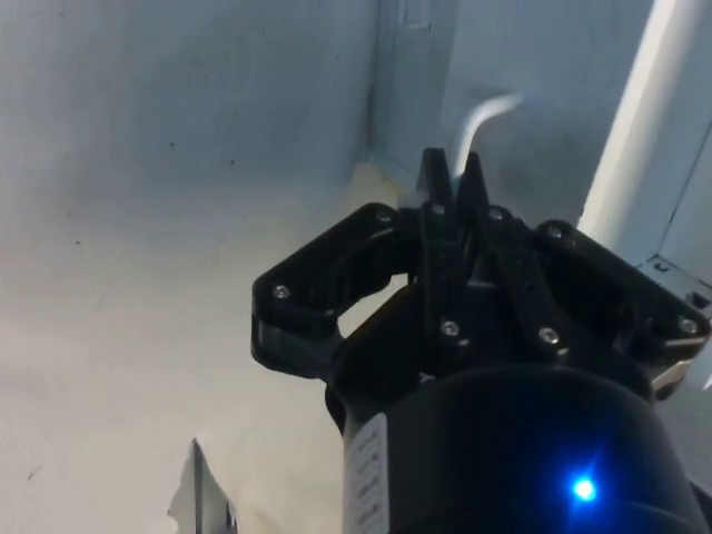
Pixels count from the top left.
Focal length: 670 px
estimated depth of the point at (107, 340)	56 cm
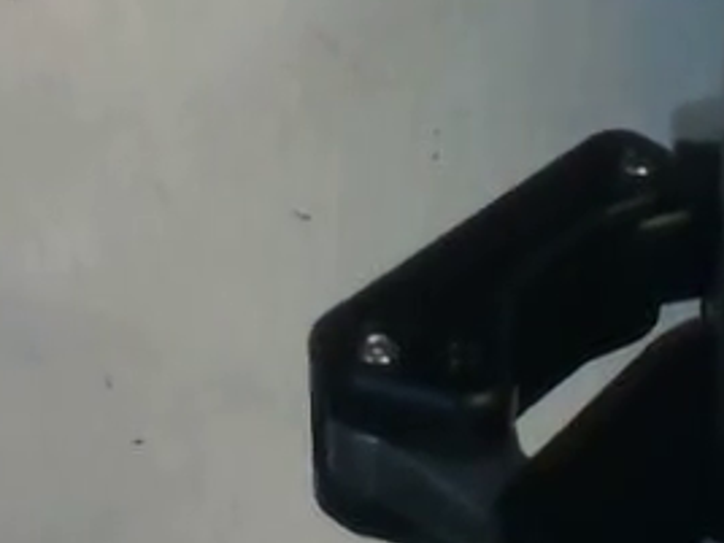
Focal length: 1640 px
estimated depth of the point at (20, 268)	55 cm
